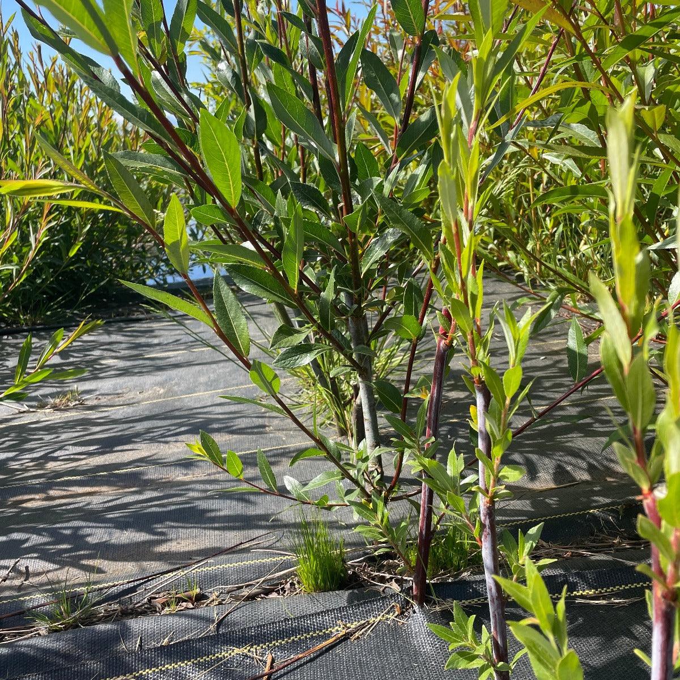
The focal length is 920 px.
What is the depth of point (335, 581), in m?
1.040
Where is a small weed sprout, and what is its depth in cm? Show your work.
Pixel: (319, 556)
Edge pixels: (303, 514), (327, 589)
Span in pixels = √((327 − 303)² + (589 − 514)²) = 79 px
Actual span ≈ 8.9 cm
Depth = focal length × actual span ÷ span in pixels = 920 × 8.9 ÷ 79 = 103.6 cm
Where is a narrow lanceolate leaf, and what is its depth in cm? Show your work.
Pixel: (357, 53)
Edge pixels: (344, 104), (374, 4)
Span in pixels = √((374 − 344)² + (104 − 4)²) = 104 px
Actual span ≈ 9.1 cm
Depth = focal length × actual span ÷ span in pixels = 920 × 9.1 ÷ 104 = 80.5 cm
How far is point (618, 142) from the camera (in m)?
0.485
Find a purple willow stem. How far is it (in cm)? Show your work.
Pixel: (428, 490)
Edge pixels: (418, 604), (445, 309)
Span in pixels = √((445 − 418)² + (604 − 309)²) = 296 px
Actual span ≈ 27.9 cm
Depth = focal length × actual span ÷ span in pixels = 920 × 27.9 ÷ 296 = 86.7 cm
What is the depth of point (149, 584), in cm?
108.9
